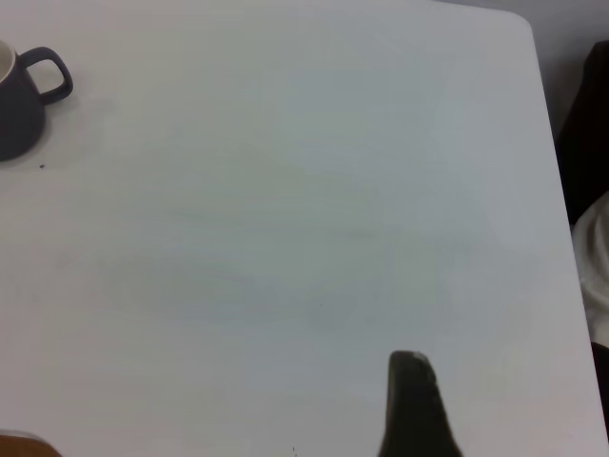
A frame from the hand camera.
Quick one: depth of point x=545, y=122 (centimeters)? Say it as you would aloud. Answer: Sixty-five centimetres
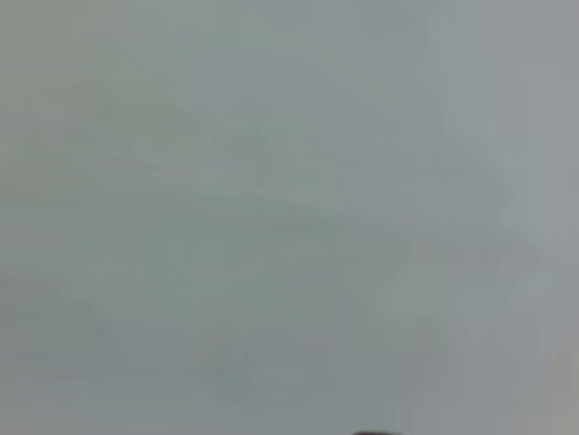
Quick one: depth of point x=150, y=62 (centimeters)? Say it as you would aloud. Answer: Sixty centimetres
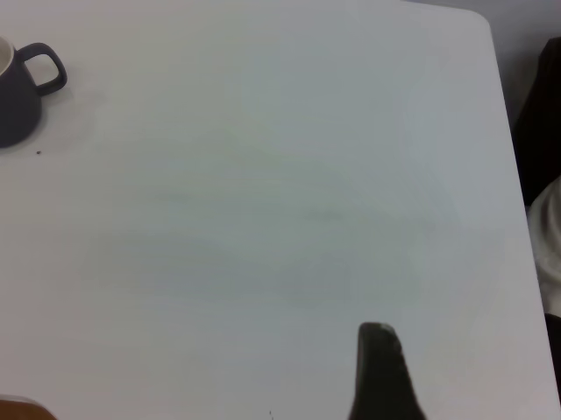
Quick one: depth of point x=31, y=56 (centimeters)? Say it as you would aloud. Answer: Fifty-six centimetres
